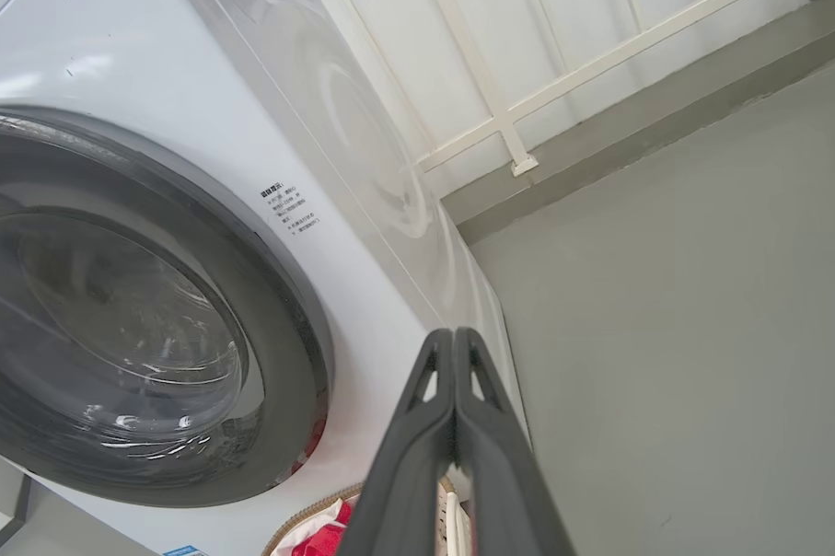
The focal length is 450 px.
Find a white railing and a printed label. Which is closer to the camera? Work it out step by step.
White railing: at (506, 113), depth ≈ 120.3 cm
Printed label: at (285, 201), depth ≈ 38.8 cm
Comparison: 38.8 < 120.3
Answer: printed label
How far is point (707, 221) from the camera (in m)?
0.84
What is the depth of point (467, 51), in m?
1.12
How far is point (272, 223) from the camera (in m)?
0.40
